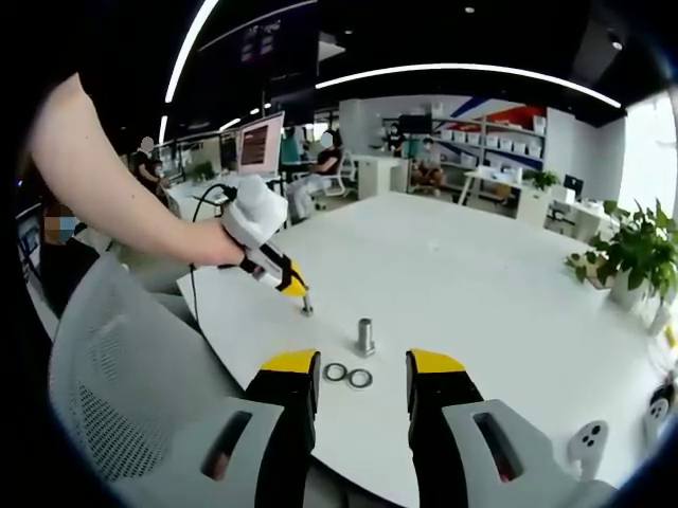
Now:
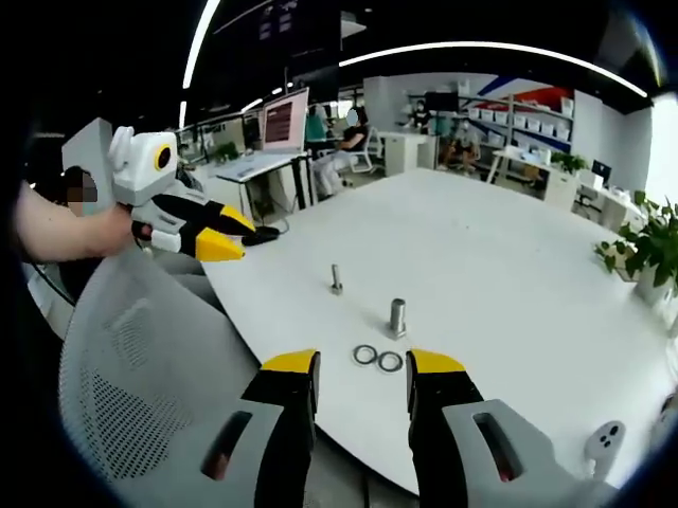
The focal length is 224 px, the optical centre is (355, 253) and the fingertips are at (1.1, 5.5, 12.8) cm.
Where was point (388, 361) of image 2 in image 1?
[358, 378]
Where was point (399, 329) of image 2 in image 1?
[368, 347]
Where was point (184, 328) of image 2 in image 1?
[163, 345]
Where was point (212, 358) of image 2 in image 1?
[189, 376]
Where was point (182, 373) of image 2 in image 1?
[162, 387]
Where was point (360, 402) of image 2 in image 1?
[334, 417]
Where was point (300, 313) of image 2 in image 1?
[273, 334]
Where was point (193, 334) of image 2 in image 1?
[171, 351]
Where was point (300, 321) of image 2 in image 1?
[273, 341]
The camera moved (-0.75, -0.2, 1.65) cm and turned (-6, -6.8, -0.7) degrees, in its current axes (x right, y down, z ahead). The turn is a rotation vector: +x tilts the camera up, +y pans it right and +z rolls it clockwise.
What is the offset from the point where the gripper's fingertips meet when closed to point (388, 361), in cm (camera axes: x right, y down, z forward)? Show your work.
In image 1: (358, 378)
Lens distortion: too large to triangulate
Depth by eye ≈ 27.7 cm
Right of the camera ≈ 4.5 cm
Down from the camera ≈ 14.8 cm
From the fingertips = (right, down, depth) - fingertips = (4.5, 14.8, 27.7) - (1.1, 5.5, 12.8) = (3.4, 9.3, 14.9) cm
Would the fingertips close on that exact spot? no
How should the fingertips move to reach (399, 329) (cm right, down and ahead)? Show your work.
In image 1: (368, 347)
Lens distortion: small
With the camera's turn undone = (368, 347) rotated by (6, 6.8, 0.7) degrees = (393, 322)
Disparity in y = 322 - 329 = -7 px, too small to triangulate
Depth by eye ≈ 30.5 cm
Right of the camera ≈ 6.4 cm
Down from the camera ≈ 11.0 cm
From the fingertips = (right, down, depth) - fingertips = (6.4, 11.0, 30.5) - (1.1, 5.5, 12.8) = (5.3, 5.5, 17.7) cm
Would the fingertips close on that exact spot? no
